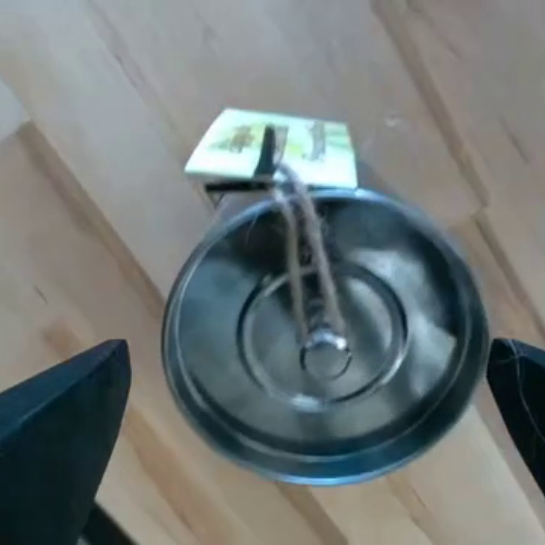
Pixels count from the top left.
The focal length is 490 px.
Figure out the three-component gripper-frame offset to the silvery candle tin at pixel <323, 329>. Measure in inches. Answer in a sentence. It's 0.0 inches right, 0.2 inches up and 0.1 inches forward.
